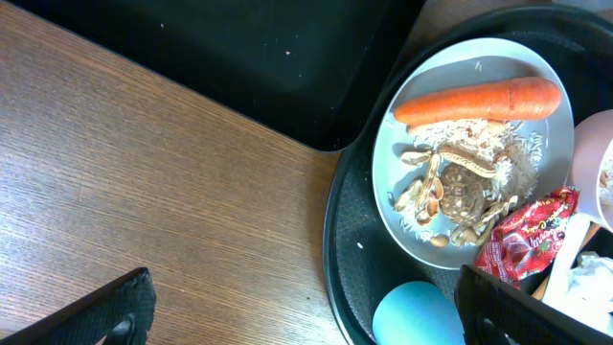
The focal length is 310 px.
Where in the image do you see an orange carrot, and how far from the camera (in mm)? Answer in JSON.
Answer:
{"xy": [478, 101], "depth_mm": 231}

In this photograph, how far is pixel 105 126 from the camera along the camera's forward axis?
0.205m

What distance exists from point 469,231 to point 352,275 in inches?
4.37

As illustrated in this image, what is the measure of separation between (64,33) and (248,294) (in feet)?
0.721

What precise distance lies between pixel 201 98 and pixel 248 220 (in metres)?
0.096

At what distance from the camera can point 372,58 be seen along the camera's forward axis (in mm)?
232

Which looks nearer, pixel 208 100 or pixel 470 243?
pixel 208 100

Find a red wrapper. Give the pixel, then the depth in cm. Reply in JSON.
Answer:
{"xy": [526, 235], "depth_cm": 25.5}

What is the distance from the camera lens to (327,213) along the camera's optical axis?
23.5 centimetres

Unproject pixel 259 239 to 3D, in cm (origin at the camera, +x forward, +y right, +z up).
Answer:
(24.4, -3.8, -5.1)

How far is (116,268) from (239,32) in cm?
19.0

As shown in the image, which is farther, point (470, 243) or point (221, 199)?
point (470, 243)

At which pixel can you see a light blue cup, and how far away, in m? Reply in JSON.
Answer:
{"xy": [416, 314], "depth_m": 0.251}

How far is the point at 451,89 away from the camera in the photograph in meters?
0.235

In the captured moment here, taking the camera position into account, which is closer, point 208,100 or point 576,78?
point 208,100

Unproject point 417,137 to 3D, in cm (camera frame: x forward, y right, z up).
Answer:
(24.9, 8.8, 2.9)

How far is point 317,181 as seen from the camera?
0.805 feet

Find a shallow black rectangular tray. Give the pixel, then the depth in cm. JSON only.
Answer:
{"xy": [239, 57], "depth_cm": 21.5}

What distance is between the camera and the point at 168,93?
21.0 cm

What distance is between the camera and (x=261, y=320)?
0.258 m

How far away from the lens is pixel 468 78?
9.90 inches
